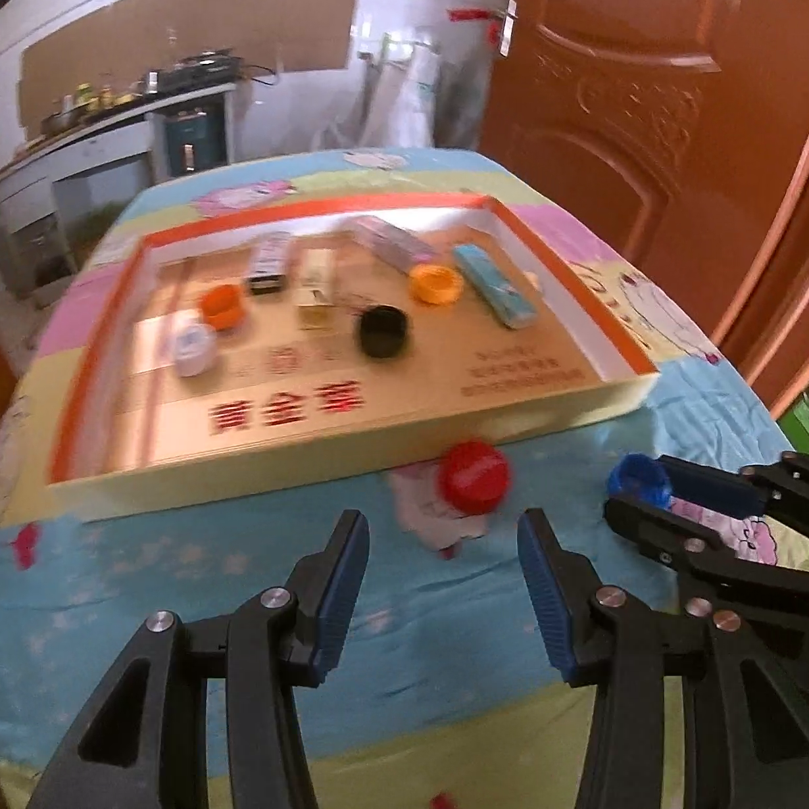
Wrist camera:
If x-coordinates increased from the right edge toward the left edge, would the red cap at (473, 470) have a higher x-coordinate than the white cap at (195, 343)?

no

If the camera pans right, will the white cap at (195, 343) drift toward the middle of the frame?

no

